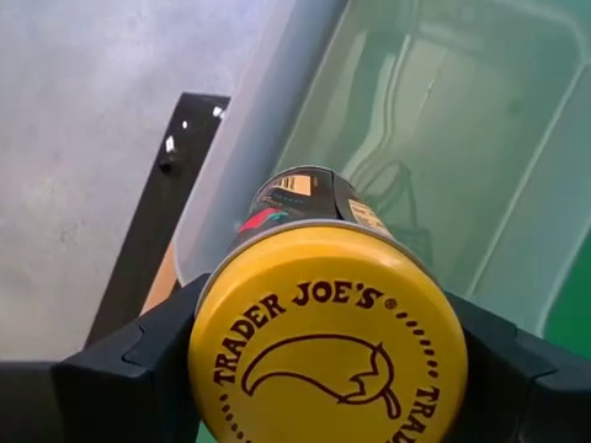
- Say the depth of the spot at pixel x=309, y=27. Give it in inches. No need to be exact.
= 8
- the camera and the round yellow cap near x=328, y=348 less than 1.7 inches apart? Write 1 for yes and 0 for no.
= 0
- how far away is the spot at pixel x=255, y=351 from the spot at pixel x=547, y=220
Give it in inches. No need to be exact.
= 8
